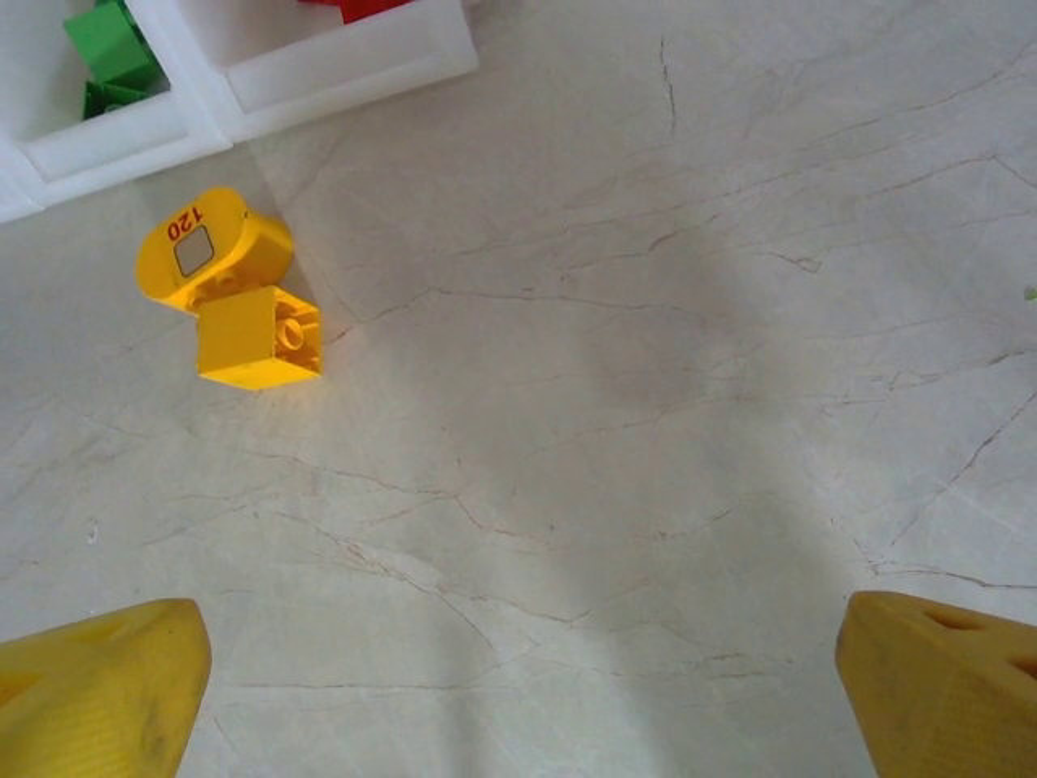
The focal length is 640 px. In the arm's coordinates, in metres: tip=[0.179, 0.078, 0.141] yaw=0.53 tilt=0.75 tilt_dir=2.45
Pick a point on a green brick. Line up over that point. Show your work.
Green brick: at (102, 33)
Going straight down, the gripper lands at: (640, 581)
Error right in the picture ≈ -0.246 m
Error up in the picture ≈ 0.263 m
Picture right, in the arm's axes = (cos(yaw), sin(yaw)) = (cos(0.53), sin(0.53)) = (0.863, 0.506)
Picture up, in the arm's axes = (-sin(yaw), cos(yaw)) = (-0.506, 0.863)
Move = error right × picture right + error up × picture up = -0.246 × (0.863, 0.506) + 0.263 × (-0.506, 0.863) = (-0.345, 0.102) m
New position = tip + move = (0.179, 0.078) + (-0.345, 0.102) = (-0.166, 0.180) m
Distance to move = √((-0.345)² + 0.102²) = 0.360 m
Lined up before moving (within 0.02 m)? 0.360 ≥ 0.02, so no
